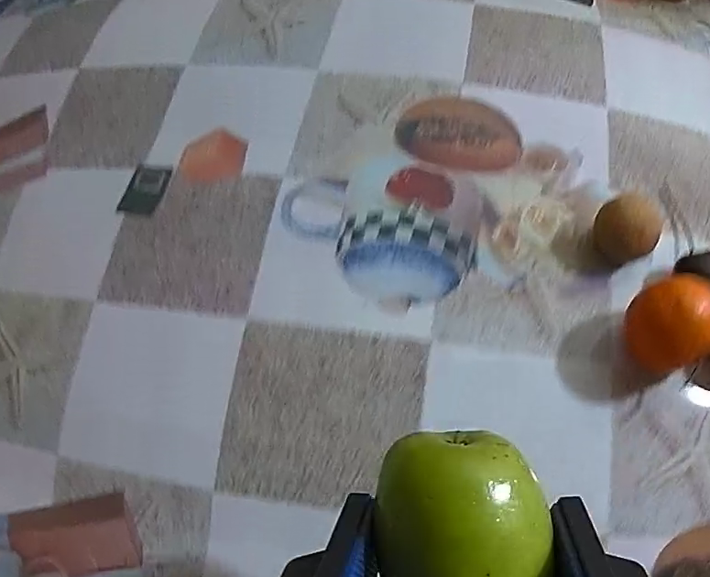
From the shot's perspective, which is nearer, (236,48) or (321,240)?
(321,240)

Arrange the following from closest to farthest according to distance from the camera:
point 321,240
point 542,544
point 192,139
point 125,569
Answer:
1. point 542,544
2. point 125,569
3. point 321,240
4. point 192,139

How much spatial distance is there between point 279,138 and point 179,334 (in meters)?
0.09

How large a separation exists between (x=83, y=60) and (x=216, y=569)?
0.26 m

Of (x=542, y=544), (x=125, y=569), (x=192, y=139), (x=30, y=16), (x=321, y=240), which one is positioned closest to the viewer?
(x=542, y=544)

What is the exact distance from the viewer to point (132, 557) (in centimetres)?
17.0

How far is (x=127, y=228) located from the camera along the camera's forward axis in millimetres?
224

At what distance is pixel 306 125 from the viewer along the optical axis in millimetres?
238

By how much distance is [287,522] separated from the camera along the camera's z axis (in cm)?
17.3

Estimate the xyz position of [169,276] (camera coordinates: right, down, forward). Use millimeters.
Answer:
(-73, -6, 213)

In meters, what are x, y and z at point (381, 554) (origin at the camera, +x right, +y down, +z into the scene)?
(0.004, 0.051, 0.099)

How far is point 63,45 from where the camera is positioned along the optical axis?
0.901ft

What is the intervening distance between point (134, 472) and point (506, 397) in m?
0.14

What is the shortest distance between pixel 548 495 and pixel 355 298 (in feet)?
0.32

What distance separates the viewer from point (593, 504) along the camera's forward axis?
0.548 ft

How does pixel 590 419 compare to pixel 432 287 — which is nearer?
pixel 590 419

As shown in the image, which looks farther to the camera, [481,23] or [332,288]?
[481,23]

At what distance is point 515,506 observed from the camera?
0.09 metres

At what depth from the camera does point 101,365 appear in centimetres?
20.0

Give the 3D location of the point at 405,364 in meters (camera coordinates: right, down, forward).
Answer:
(0.017, 0.026, 0.192)

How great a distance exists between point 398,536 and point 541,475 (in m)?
0.10

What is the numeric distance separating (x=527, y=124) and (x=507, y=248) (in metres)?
0.06

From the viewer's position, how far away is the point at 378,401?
0.19 metres
